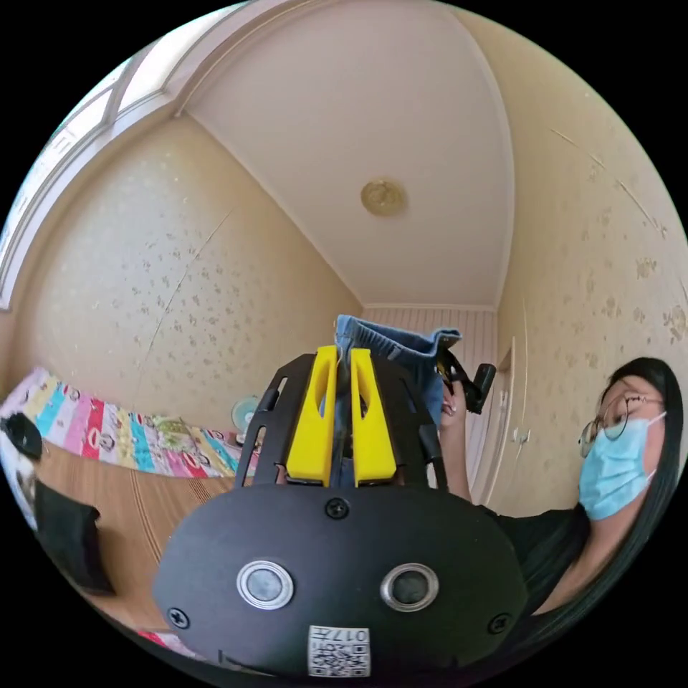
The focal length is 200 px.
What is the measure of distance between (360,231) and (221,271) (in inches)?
59.96

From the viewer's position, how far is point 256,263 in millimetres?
1827

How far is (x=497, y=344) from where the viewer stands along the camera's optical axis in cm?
231.8

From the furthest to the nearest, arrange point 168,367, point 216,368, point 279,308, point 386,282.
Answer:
point 386,282 → point 279,308 → point 216,368 → point 168,367

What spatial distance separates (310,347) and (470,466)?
254.2cm

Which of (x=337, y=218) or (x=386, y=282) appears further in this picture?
(x=386, y=282)

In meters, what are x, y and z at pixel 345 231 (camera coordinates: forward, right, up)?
(2.102, -0.010, 1.391)

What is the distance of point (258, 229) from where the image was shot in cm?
176.2

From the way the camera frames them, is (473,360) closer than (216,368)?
No

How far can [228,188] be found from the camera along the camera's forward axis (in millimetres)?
1381

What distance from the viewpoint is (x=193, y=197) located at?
114.0 cm

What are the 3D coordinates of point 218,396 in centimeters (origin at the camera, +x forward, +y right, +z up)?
(164.4, -119.2, -41.9)

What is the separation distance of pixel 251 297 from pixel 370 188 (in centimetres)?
153.7

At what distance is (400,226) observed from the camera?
183.6cm

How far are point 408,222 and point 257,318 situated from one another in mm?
1823

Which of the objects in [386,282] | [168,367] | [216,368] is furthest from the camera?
[386,282]

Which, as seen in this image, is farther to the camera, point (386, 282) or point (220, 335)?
point (386, 282)

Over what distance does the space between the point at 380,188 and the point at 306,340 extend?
1.88 meters

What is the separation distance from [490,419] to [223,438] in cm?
298.0

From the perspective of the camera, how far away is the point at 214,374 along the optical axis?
1.61 m

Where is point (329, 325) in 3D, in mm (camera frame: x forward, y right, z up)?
(2829, -235, 376)

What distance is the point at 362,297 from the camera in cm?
330.6

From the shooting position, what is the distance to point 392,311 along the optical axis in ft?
10.60
